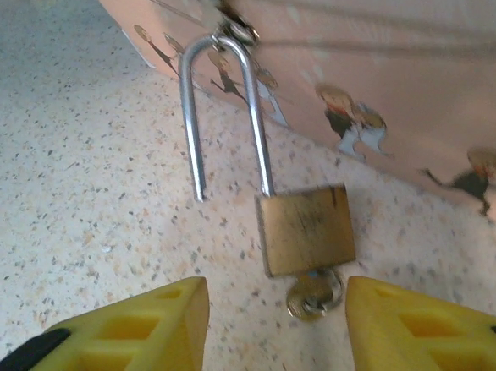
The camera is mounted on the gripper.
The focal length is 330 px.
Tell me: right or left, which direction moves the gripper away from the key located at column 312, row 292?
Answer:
left
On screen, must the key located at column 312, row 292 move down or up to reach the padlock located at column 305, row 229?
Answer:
up
